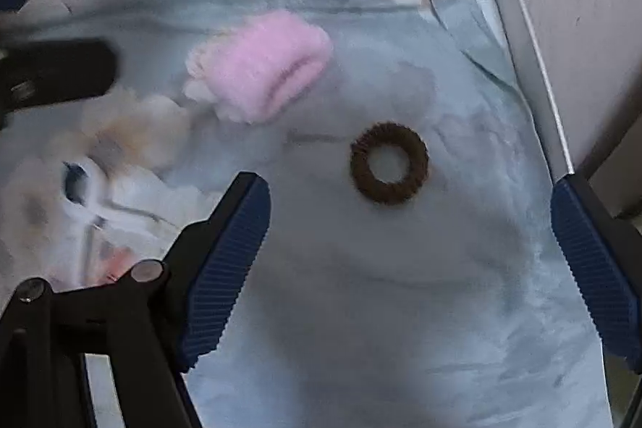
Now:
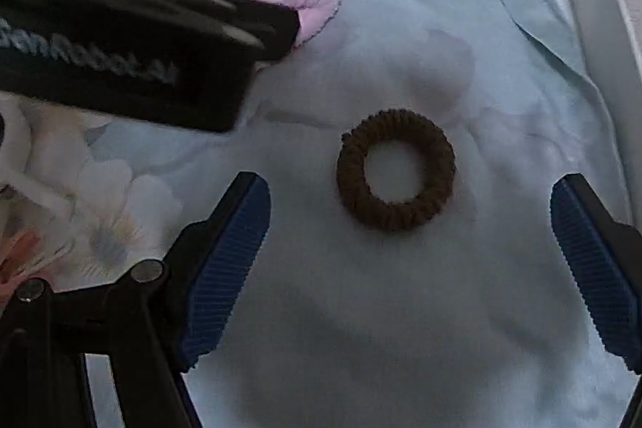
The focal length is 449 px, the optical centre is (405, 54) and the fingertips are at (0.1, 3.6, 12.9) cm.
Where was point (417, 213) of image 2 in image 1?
[406, 189]
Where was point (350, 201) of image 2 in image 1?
[361, 186]
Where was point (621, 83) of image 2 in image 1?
[535, 84]
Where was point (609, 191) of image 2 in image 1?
[535, 159]
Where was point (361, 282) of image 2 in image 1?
[375, 238]
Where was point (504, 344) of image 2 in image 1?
[477, 269]
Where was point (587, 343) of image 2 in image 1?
[534, 264]
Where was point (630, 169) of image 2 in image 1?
[545, 144]
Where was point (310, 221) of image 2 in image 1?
[333, 203]
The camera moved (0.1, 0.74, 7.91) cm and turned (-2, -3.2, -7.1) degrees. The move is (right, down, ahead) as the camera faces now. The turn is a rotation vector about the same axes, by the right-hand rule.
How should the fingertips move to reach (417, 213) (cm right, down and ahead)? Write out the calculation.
Same point in image 1: (406, 189)
Lens distortion: small
Corrected for the turn = (406, 189) rotated by (2, 3.2, 7.1) degrees = (415, 173)
Disparity in y = 173 - 213 = -40 px
Pixels from centre = 173 - 54 = 119 px
Depth = (focal length * move down - pixels from centre * move ahead) / disparity = (449 * 0.74 - 119 * 7.91) / (-40) = (332.26 - 941.29) / (-40) = -609.03 / (-40) = 15.2 cm
Right of the camera ~ 0.4 cm
Down from the camera ~ 5.6 cm
From the fingertips = (right, down, depth) - fingertips = (0.4, 5.6, 15.2) - (0.1, 3.6, 12.9) = (0.3, 2.0, 2.3) cm
Is that point where the fingertips would close? no
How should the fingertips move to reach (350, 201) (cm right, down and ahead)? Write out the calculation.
Same point in image 1: (361, 186)
Lens distortion: small
Corrected for the turn = (361, 186) rotated by (2, 3.2, 7.1) degrees = (372, 164)
Disparity in y = 164 - 201 = -37 px
Pixels from centre = 164 - 54 = 110 px
Depth = (focal length * move down - pixels from centre * move ahead) / disparity = (449 * 0.74 - 110 * 7.91) / (-37) = (332.26 - 870.1) / (-37) = -537.84 / (-37) = 14.5 cm
Right of the camera ~ -1.9 cm
Down from the camera ~ 5.0 cm
From the fingertips = (right, down, depth) - fingertips = (-1.9, 5.0, 14.5) - (0.1, 3.6, 12.9) = (-2.0, 1.4, 1.6) cm
Is that point where the fingertips would close? maybe
